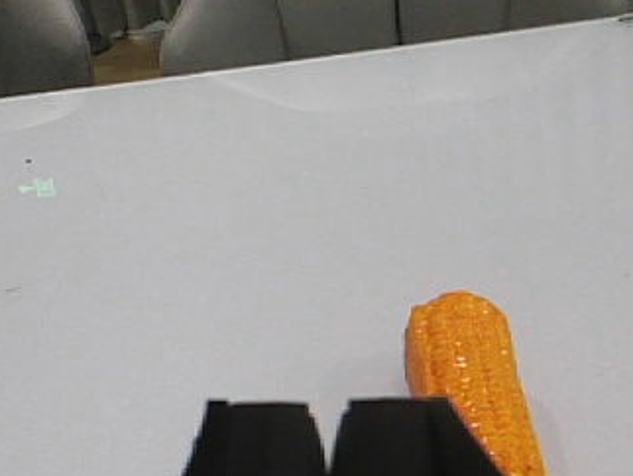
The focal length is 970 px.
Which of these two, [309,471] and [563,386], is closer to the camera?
[309,471]

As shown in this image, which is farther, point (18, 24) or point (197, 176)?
point (18, 24)

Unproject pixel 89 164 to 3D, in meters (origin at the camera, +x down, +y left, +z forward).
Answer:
(-0.056, 0.171, 0.728)

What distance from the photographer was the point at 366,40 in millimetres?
1070

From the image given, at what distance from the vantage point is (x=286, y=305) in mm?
508

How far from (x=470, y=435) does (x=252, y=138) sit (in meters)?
0.628

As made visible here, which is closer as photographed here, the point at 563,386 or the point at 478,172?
the point at 563,386

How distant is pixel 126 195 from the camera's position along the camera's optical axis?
2.183 feet

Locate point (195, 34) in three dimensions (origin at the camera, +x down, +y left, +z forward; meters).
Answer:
(-0.215, 0.128, 1.017)

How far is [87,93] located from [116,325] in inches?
16.69

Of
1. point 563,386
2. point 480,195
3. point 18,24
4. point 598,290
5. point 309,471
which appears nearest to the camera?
point 309,471

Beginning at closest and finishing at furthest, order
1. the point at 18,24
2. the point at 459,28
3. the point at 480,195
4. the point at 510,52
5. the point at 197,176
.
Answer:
the point at 480,195, the point at 197,176, the point at 510,52, the point at 459,28, the point at 18,24

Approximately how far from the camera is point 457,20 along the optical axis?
103.6cm

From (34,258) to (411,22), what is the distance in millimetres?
596

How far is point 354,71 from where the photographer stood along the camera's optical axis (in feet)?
2.717

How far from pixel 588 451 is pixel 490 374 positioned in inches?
2.06

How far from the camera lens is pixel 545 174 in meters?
0.598

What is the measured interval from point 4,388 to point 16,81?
2.616 ft

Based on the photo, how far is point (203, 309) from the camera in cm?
51.9

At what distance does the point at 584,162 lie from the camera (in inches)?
23.75

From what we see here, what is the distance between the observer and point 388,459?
0.349 feet

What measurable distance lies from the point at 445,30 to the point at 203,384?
68.4 centimetres

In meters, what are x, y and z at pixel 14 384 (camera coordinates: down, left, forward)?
(0.072, 0.149, 0.481)
